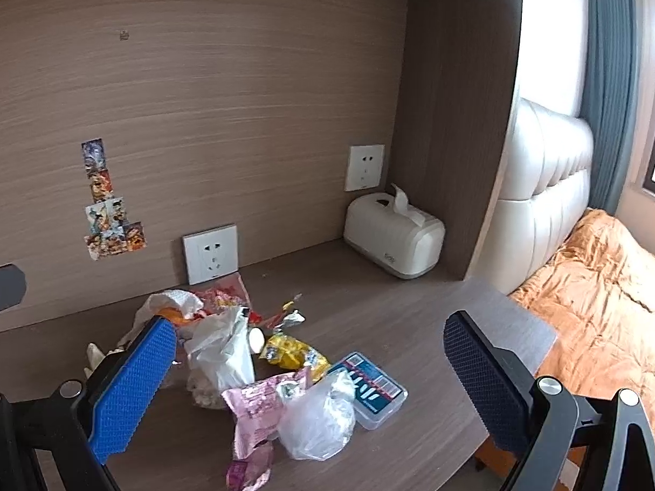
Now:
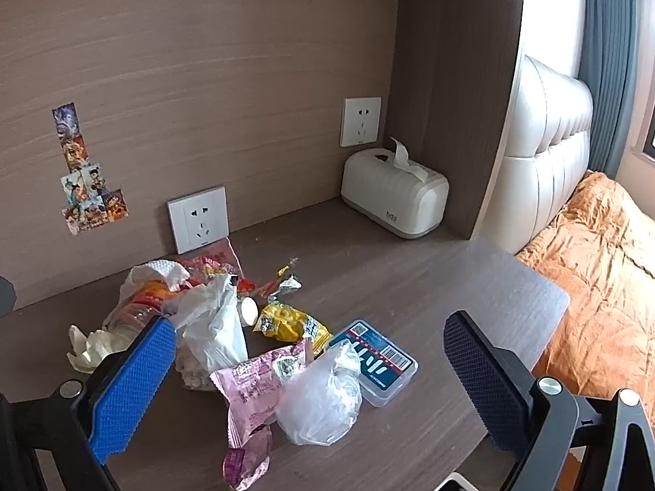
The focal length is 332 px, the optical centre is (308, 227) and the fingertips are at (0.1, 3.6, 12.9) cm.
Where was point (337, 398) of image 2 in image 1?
[333, 419]
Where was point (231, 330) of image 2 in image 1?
[240, 356]
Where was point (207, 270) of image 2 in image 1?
[218, 301]
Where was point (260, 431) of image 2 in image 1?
[262, 445]
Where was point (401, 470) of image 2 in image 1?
[390, 486]
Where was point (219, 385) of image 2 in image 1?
[229, 402]
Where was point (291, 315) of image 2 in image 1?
[294, 345]
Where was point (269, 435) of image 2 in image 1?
[271, 450]
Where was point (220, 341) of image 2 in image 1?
[230, 365]
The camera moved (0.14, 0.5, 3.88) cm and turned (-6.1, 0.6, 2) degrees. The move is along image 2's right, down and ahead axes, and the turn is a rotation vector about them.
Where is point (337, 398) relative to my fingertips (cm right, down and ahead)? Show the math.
In image 1: (333, 419)
Lens distortion: too large to triangulate
Depth by eye: about 23.0 cm
Right of the camera: about 2.2 cm
Down from the camera: about 13.2 cm
Offset = (right, down, depth) - fingertips = (2.2, 13.2, 23.0) - (0.1, 3.6, 12.9) = (2.1, 9.6, 10.1) cm
Would the fingertips close on that exact spot? no
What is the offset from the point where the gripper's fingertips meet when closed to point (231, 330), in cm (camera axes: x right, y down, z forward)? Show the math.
In image 1: (240, 356)
Lens distortion: too large to triangulate
Depth by eye: about 27.2 cm
Right of the camera: about -6.7 cm
Down from the camera: about 9.0 cm
Offset = (right, down, depth) - fingertips = (-6.7, 9.0, 27.2) - (0.1, 3.6, 12.9) = (-6.8, 5.4, 14.3) cm
Would the fingertips close on that exact spot? no
